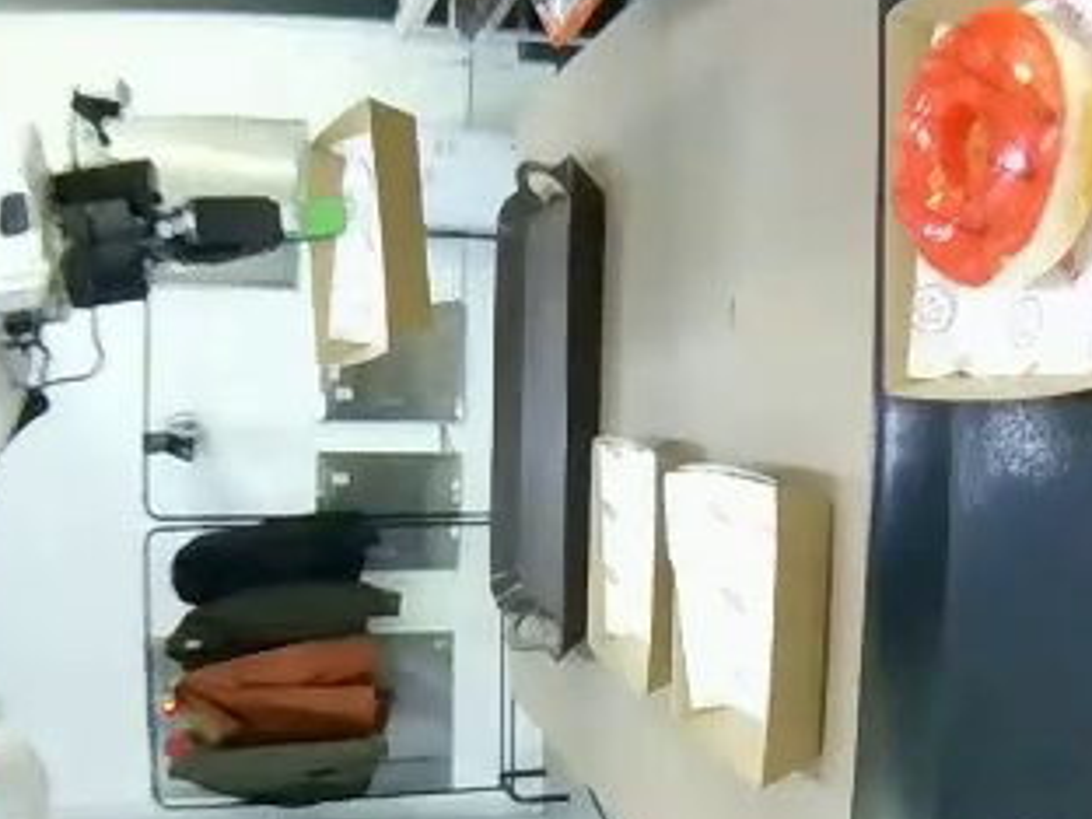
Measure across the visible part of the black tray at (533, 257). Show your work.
Real size ≈ 40.7 cm
Opposite edges: (539, 645), (552, 169)
Apparent size = sqrt((552 - 539)^2 + (645 - 169)^2) = 476 px
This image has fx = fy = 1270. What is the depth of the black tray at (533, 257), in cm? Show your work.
Depth = focal length * real size / apparent size = 1270 * 40.7 / 476 = 108.6 cm
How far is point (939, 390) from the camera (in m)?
0.416
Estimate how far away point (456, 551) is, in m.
4.444
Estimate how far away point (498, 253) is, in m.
1.177
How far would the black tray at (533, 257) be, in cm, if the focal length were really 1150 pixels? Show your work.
Depth = focal length * real size / apparent size = 1150 * 40.7 / 476 = 98.3 cm
